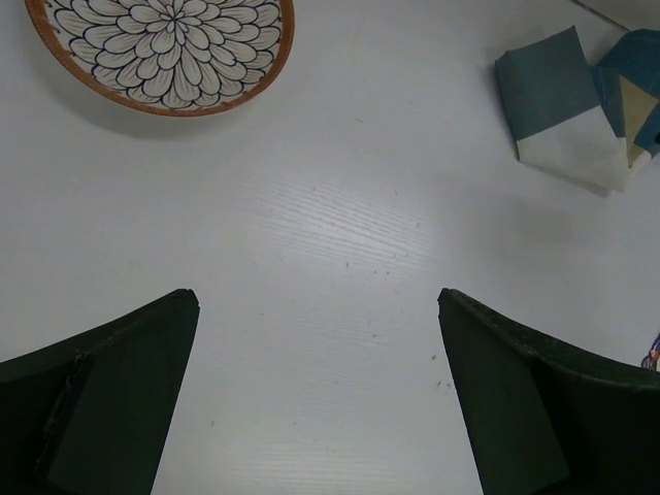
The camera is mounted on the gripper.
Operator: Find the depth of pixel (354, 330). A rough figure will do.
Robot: 15 inches.
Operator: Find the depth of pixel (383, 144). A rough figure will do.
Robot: 16 inches.
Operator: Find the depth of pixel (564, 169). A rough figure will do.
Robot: 18 inches.
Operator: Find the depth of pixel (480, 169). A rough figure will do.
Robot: 18 inches.
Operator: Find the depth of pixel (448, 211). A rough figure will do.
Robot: 17 inches.
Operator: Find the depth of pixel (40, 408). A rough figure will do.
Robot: 3 inches.
